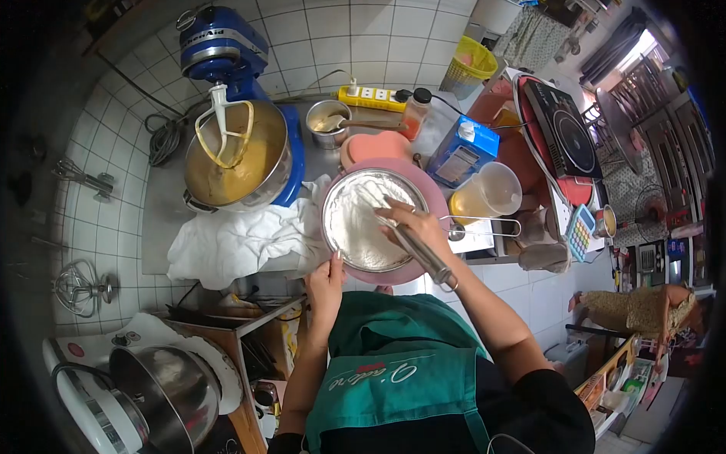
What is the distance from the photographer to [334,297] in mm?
379

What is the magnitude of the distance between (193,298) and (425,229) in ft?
3.21

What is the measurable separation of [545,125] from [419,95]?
0.44m

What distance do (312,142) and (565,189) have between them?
2.524 feet

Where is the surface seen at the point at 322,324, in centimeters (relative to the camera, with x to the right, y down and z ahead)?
(-6.8, 16.3, 36.5)

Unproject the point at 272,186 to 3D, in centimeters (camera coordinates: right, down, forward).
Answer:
(-17.7, -8.1, 43.4)

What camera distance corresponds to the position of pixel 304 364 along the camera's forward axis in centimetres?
33.5

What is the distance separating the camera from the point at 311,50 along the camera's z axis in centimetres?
47.2

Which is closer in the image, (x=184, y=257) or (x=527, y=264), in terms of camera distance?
(x=184, y=257)

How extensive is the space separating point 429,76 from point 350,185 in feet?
1.53

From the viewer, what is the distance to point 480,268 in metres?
1.28

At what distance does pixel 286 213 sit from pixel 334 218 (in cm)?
13.6

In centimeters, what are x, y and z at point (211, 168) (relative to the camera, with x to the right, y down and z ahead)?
(-34.3, -13.3, 44.0)

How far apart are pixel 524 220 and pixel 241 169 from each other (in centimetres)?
98.5

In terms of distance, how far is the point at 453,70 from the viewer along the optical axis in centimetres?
116.5

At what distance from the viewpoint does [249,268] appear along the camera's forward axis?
508 millimetres

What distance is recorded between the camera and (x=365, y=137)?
0.54 m

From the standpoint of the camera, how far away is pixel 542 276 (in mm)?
1188

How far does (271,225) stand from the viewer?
51.1cm
